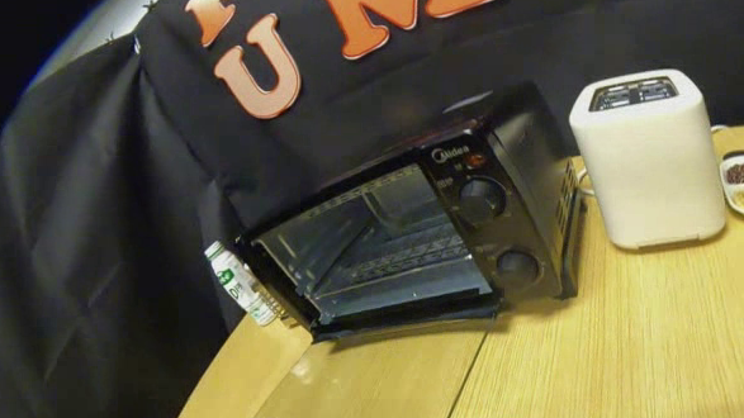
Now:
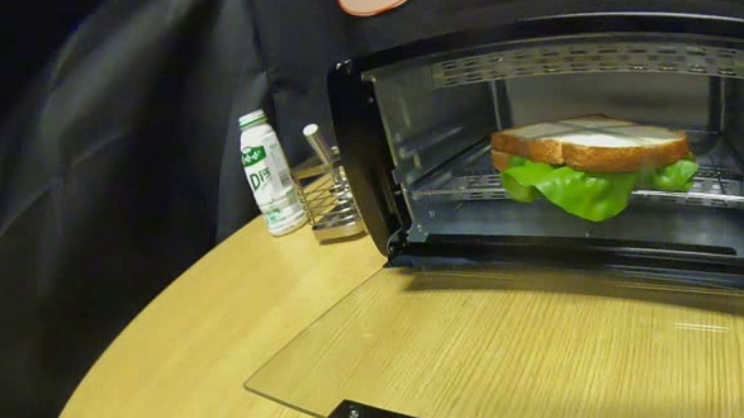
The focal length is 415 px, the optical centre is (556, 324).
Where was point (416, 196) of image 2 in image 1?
[317, 298]
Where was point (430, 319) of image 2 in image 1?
[344, 366]
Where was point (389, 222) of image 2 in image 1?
[307, 316]
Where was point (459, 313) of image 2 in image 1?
[355, 360]
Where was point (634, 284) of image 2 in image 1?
[435, 323]
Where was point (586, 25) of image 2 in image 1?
[327, 199]
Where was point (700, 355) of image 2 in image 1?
[460, 362]
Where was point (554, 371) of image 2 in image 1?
[391, 385]
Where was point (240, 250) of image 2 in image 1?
[242, 340]
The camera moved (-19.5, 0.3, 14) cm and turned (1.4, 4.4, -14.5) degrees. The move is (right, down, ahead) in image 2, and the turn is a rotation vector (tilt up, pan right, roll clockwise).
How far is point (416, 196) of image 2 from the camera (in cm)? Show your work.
In image 1: (317, 298)
Lens distortion: too large to triangulate
Depth by eye ≈ 26.1 cm
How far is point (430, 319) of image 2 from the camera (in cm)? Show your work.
In image 1: (344, 366)
Lens distortion: too large to triangulate
Depth by eye ≈ 25.7 cm
